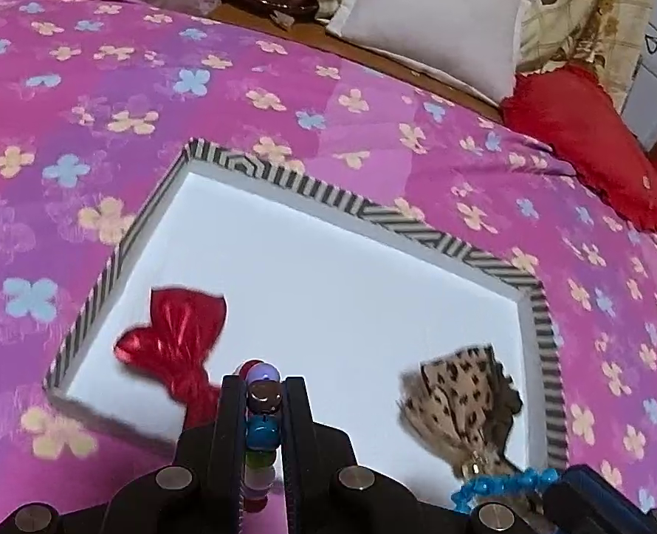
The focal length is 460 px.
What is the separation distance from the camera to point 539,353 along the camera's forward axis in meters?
0.353

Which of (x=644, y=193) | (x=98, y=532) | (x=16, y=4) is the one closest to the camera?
(x=98, y=532)

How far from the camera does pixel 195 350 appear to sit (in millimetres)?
245

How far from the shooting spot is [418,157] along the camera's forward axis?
0.480 m

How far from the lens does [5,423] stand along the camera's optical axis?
0.193m

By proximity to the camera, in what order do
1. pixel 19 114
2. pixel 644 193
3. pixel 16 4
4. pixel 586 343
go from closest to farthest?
pixel 19 114 → pixel 586 343 → pixel 16 4 → pixel 644 193

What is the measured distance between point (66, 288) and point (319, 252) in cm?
18.9

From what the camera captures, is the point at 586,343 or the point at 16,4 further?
the point at 16,4

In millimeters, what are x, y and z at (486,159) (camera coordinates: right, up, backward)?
(199, 133, -533)

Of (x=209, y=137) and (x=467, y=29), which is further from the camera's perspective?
(x=467, y=29)

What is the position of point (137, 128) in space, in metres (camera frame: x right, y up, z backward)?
(-0.174, 0.132, -0.383)

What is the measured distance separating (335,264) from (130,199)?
0.167 meters

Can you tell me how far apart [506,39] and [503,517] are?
1023 mm

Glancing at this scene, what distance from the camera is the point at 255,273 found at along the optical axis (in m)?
0.320

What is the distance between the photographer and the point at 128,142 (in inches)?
14.44

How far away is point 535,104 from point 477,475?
77.9 cm

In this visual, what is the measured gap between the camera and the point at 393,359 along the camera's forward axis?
0.318 m

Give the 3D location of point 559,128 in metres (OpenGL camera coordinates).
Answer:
(0.445, 0.260, -0.755)

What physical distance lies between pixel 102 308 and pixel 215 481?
0.672 feet

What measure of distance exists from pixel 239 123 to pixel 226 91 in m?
0.061

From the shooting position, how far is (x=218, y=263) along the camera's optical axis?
0.313 metres

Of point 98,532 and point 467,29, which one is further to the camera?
point 467,29

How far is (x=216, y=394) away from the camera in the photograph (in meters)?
0.237
